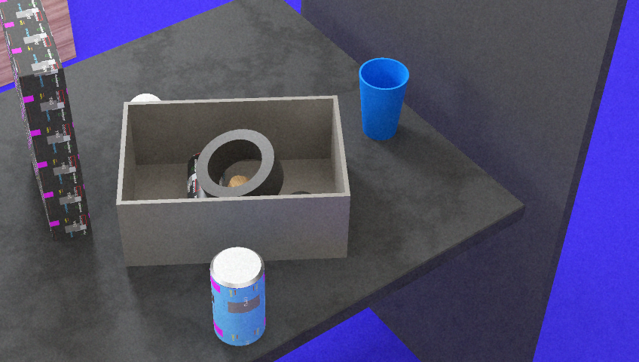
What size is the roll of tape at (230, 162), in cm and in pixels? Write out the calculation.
Real span ≈ 11.2 cm
Edges: (197, 164), (279, 161)
Span in the image = √((279 - 197)² + (164 - 161)²) = 82 px
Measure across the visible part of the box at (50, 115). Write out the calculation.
Real span ≈ 6.2 cm
Edges: (23, 121), (70, 111)
Span in the image = √((70 - 23)² + (121 - 111)²) = 48 px
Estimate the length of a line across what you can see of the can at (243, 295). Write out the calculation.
Real span ≈ 6.4 cm
Edges: (212, 297), (264, 295)
Span in the image = √((264 - 212)² + (297 - 295)²) = 52 px
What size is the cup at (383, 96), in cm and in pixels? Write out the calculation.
Real span ≈ 12.3 cm
Edges: (383, 58), (383, 139)
Span in the image = 139 - 58 = 81 px
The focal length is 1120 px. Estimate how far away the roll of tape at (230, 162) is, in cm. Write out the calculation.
Depth = focal length × real span / span in the image = 1120 × 11.2 / 82 = 153.0 cm
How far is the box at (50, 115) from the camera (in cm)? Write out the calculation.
Depth = focal length × real span / span in the image = 1120 × 6.2 / 48 = 144.7 cm
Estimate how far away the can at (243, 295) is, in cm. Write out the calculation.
Depth = focal length × real span / span in the image = 1120 × 6.4 / 52 = 137.8 cm
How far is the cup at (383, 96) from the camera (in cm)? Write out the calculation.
Depth = focal length × real span / span in the image = 1120 × 12.3 / 81 = 170.1 cm
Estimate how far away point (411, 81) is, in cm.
187.5
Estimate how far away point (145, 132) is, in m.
1.604
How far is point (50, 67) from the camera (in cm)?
134.9
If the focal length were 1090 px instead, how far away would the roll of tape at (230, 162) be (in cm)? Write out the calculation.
Depth = focal length × real span / span in the image = 1090 × 11.2 / 82 = 148.9 cm
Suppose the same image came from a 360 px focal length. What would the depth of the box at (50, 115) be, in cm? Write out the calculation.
Depth = focal length × real span / span in the image = 360 × 6.2 / 48 = 46.5 cm
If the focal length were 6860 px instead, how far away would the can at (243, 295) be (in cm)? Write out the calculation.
Depth = focal length × real span / span in the image = 6860 × 6.4 / 52 = 844.3 cm
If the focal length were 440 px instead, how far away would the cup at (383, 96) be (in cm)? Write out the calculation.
Depth = focal length × real span / span in the image = 440 × 12.3 / 81 = 66.8 cm
